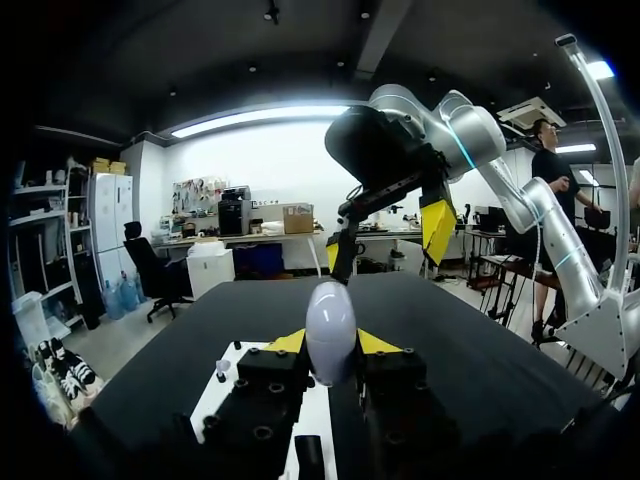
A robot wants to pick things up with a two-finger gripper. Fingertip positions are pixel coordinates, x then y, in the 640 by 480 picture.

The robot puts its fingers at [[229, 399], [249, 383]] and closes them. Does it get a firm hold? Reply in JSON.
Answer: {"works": false, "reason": "misses"}

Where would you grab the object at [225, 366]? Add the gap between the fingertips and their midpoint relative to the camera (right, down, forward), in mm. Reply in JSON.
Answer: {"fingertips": [[215, 382], [235, 369]], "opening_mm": 37, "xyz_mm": [-142, 162, 214]}

